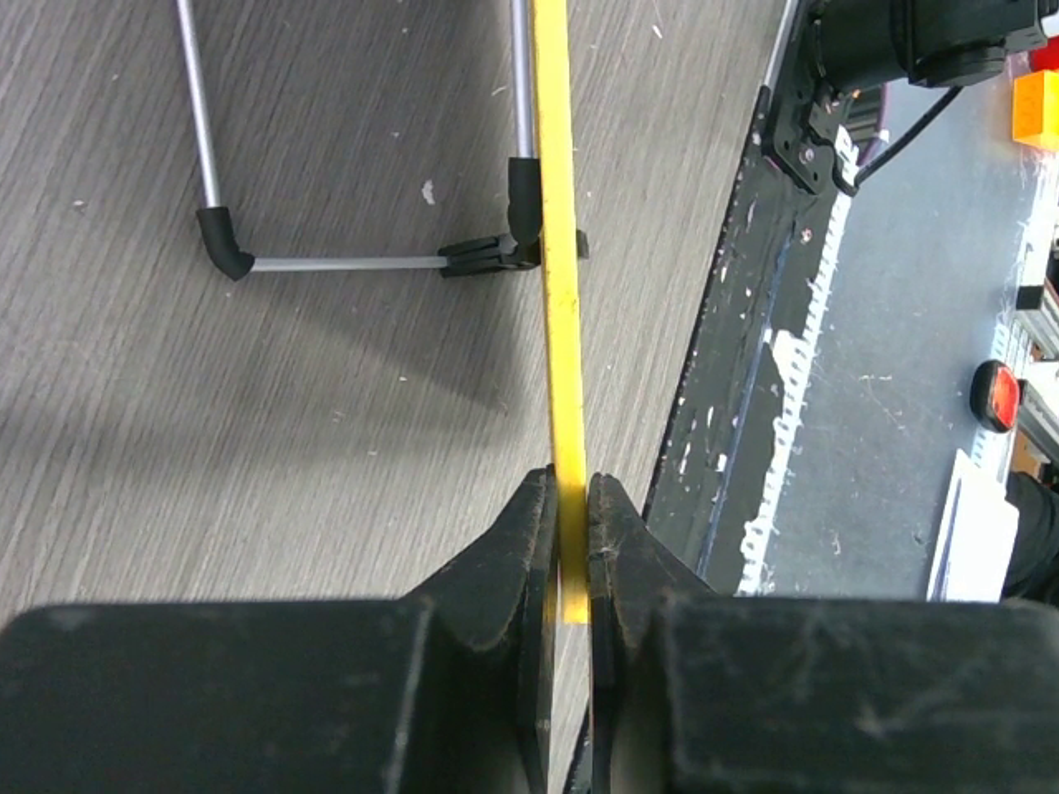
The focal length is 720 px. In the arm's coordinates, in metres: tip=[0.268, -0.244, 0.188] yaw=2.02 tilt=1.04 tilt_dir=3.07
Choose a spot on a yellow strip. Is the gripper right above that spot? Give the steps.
Yellow strip: at (568, 508)
Going straight down, the gripper lands at: (288, 438)
Gap right in the image ~ -0.019 m (measured parallel to the ground, though from here the point appears right of the landing spot)
Gap up in the image ~ 0.002 m
Image right, in the arm's axes = (cos(yaw), sin(yaw)) = (cos(2.02), sin(2.02)) = (-0.434, 0.901)
Image up, in the arm's axes = (-sin(yaw), cos(yaw)) = (-0.901, -0.434)
Move = gap right * image right + gap up * image up = -0.019 * (-0.434, 0.901) + 0.002 * (-0.901, -0.434) = (0.006, -0.018) m
New position = tip + move = (0.268, -0.244) + (0.006, -0.018) = (0.274, -0.262) m
Distance to move = sqrt(0.006**2 + (-0.018)**2) = 0.019 m
Lined up (within 0.02 m)? 0.019 < 0.02, so yes
